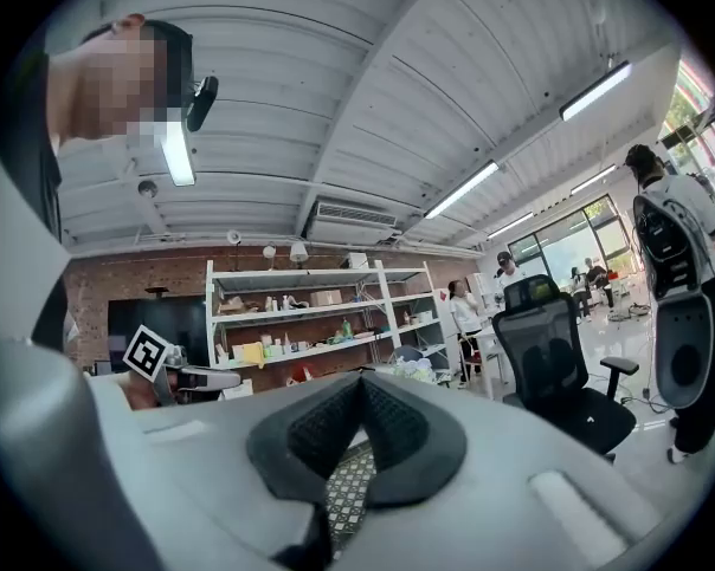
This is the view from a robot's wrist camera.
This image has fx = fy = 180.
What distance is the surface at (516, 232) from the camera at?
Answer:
about 13.2 feet
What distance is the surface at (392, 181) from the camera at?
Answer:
about 7.0 feet
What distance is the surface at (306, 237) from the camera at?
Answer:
about 8.7 feet
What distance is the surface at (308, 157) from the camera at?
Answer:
about 5.2 feet
